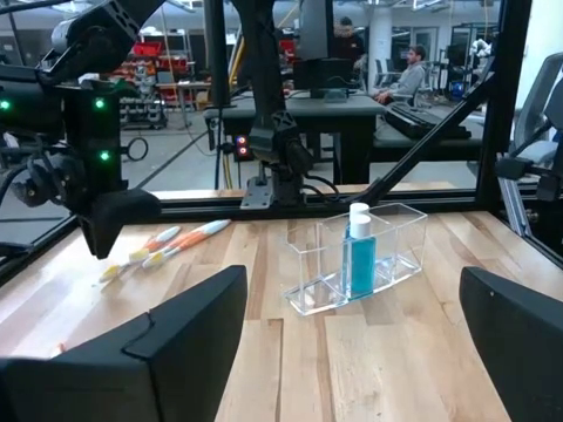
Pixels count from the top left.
**Question:** If I'm looking through this camera, how far away is point x=389, y=321 in mm? Answer in JSON.
**Answer:** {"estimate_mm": 389}

**Question:** If I'm looking through this camera, how far away is point x=508, y=390 in mm? Answer in JSON.
**Answer:** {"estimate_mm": 79}

**Question:** If I'm looking through this camera, how far away is point x=520, y=47 in mm? Answer in JSON.
**Answer:** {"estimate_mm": 547}

